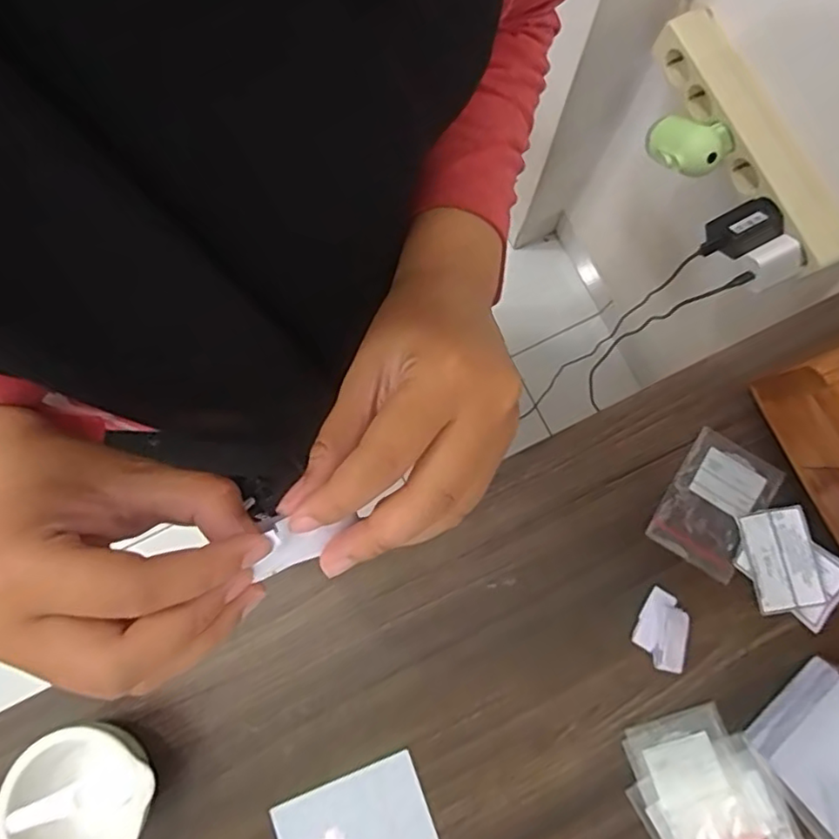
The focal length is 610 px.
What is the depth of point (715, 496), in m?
0.485
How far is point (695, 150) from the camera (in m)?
0.603
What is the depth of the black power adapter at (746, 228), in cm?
60.5
